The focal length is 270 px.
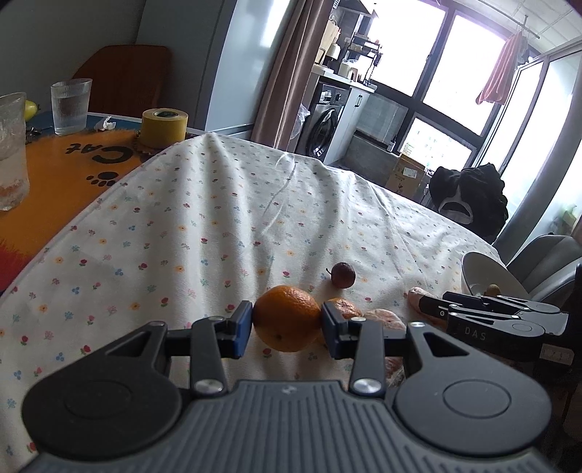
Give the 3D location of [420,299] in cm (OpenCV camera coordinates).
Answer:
(13.9, 6.0, 25.5)

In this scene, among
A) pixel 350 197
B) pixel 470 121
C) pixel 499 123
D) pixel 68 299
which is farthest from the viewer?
pixel 470 121

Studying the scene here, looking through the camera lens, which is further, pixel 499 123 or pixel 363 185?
pixel 499 123

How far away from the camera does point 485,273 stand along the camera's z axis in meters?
0.343

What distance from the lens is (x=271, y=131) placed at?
3.797 feet

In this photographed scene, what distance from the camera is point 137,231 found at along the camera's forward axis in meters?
0.227

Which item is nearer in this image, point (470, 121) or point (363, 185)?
point (363, 185)

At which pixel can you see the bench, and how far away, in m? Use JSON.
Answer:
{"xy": [204, 233], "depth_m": 0.259}

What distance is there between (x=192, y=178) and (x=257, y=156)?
0.532 feet

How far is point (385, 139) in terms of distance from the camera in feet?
8.426

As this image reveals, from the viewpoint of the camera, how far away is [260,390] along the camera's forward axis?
5.8 cm

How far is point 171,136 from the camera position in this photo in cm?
37.7

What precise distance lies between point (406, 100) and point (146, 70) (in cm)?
243.1

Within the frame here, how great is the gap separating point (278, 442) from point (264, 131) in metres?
1.240

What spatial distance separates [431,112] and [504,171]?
1.099m

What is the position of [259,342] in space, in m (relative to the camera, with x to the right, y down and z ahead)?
(-0.021, 0.073, 0.187)

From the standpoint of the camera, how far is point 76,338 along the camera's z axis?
0.446 feet

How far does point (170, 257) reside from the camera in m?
0.209
